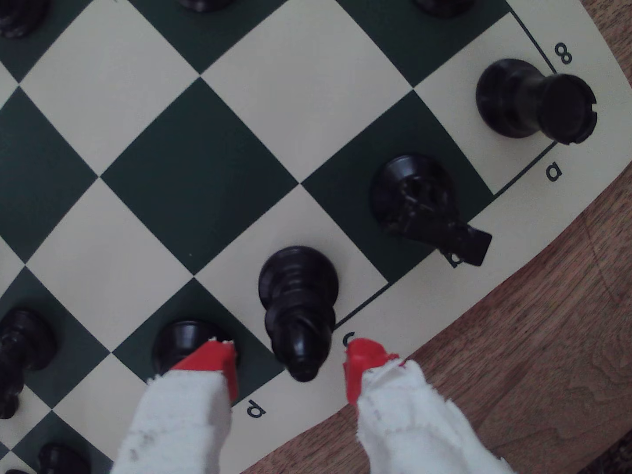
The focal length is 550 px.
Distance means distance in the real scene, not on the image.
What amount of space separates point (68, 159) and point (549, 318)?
5.71 inches

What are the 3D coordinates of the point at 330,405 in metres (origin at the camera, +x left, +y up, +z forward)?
(-0.004, -0.050, 0.154)

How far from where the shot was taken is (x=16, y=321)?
13.4 centimetres

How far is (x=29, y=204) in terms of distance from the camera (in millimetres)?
129

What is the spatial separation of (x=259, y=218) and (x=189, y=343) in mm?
37

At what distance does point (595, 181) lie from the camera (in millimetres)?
135

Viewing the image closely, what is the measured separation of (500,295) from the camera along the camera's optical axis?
5.77 inches

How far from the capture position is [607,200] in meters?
0.139

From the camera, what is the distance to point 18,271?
13.5 cm

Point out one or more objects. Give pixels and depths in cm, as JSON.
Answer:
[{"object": "black knight", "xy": [419, 205], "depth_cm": 10.5}]

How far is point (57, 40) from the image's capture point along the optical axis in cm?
11.7

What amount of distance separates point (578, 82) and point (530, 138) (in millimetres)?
37

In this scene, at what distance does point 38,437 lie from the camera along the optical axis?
155mm

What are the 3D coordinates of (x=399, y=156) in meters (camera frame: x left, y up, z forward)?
(-0.020, 0.020, 0.130)

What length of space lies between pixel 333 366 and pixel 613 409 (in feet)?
0.390
